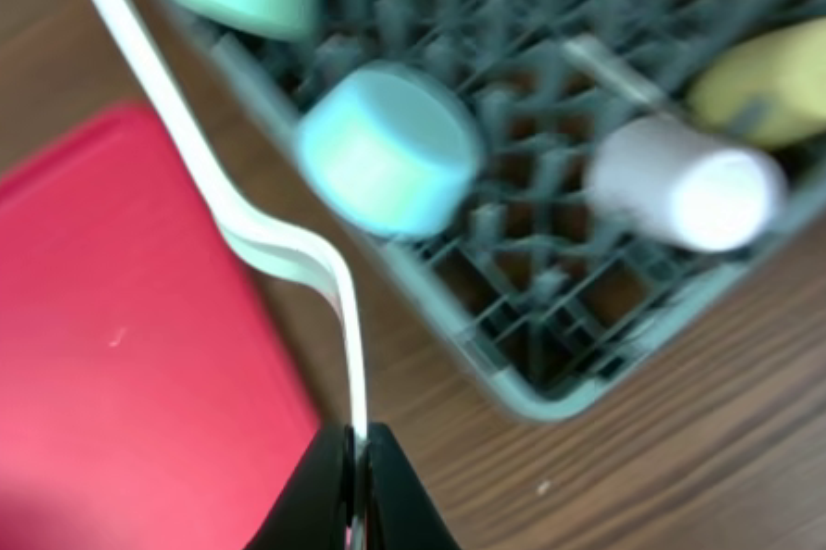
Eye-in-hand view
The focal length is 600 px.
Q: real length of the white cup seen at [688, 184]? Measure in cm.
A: About 10.3 centimetres
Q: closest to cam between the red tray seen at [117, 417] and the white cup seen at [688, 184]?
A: The white cup
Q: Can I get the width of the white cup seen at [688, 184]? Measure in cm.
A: About 6.4 centimetres
